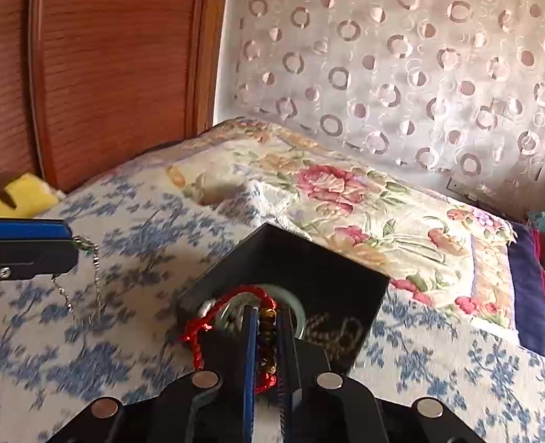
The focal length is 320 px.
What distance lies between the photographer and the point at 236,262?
27.6 centimetres

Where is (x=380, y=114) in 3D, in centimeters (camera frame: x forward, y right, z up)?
(186.0, 67.5, 66.9)

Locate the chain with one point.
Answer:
(88,280)

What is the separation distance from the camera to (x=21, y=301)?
9.50 inches

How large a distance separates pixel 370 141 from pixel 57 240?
2.049m

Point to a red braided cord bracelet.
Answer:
[201, 335]

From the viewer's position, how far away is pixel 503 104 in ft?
4.740

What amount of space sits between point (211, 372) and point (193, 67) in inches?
53.98

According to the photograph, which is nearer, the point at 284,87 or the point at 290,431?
the point at 290,431

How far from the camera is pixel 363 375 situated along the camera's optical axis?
0.239m

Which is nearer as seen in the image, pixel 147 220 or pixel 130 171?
pixel 147 220

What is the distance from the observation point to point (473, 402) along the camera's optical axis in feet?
0.707

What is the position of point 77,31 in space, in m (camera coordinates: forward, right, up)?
(0.681, -0.550, 0.553)

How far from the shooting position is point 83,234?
13.26 inches

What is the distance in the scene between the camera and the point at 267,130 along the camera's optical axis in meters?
1.401

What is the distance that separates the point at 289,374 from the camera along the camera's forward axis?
81 mm

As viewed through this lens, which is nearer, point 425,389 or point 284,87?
point 425,389

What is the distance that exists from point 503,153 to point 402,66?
2.632ft

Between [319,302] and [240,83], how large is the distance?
7.131ft

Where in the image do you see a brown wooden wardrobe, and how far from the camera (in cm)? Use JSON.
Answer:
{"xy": [59, 42], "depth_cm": 64.2}
